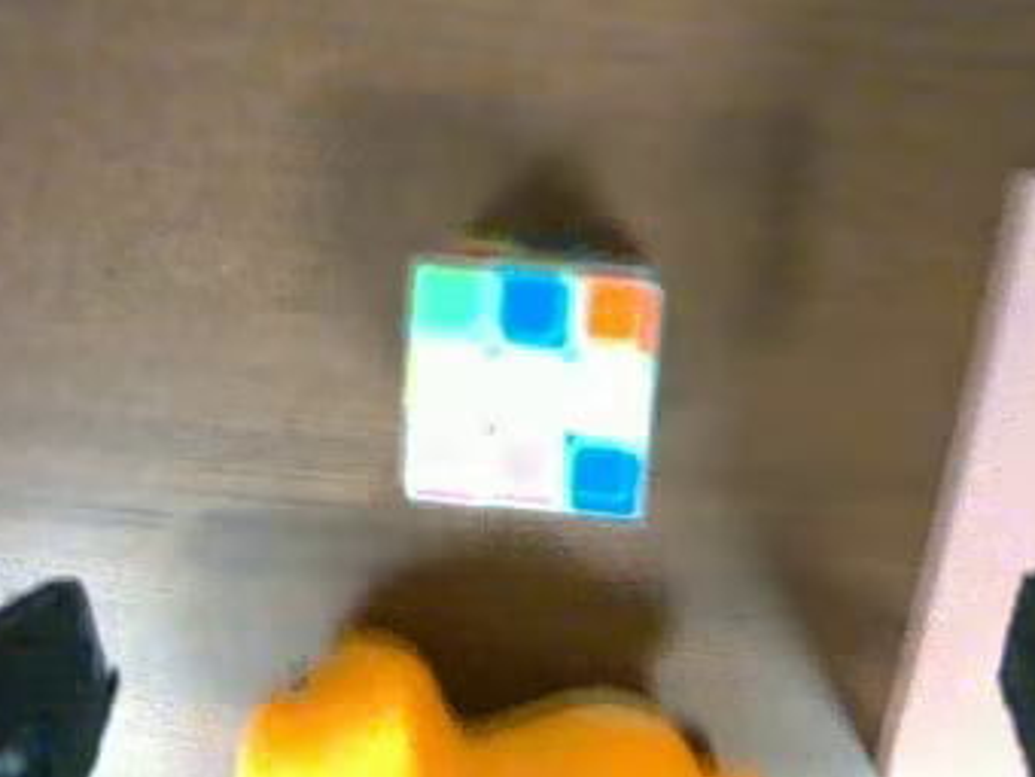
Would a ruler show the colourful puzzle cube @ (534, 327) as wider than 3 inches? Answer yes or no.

No

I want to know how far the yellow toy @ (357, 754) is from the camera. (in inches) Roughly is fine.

10 inches

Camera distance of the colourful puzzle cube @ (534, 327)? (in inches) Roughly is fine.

9 inches

